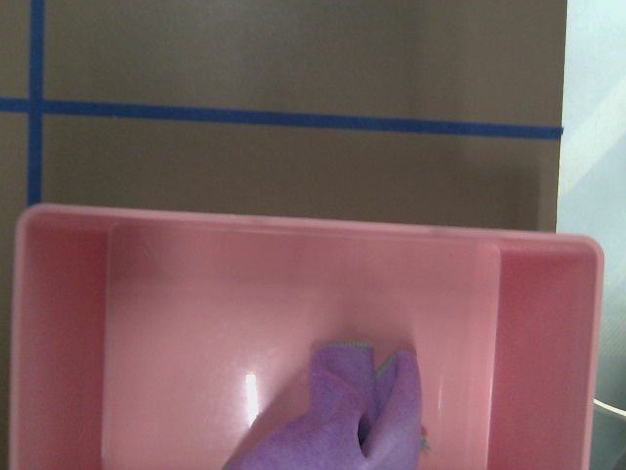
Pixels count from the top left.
Please tell me the depth of the point at (114, 132) as seen from the camera.
Estimated at 337 millimetres.
What is the depth value of the point at (410, 120)?
That's 350 millimetres.
I want to know how far the point at (153, 444) is from the camera.
Approximately 346 millimetres.
how far the point at (375, 369) from the point at (339, 29)
I'd say 261 millimetres.
Depth check: is the point at (597, 295) in front of the point at (339, 29) from the camera's point of view?
Yes.
What's the camera's distance to the point at (375, 369)?
Somewhere near 353 millimetres.
What depth would a depth sensor at the camera report for the point at (184, 273)?
About 342 millimetres.
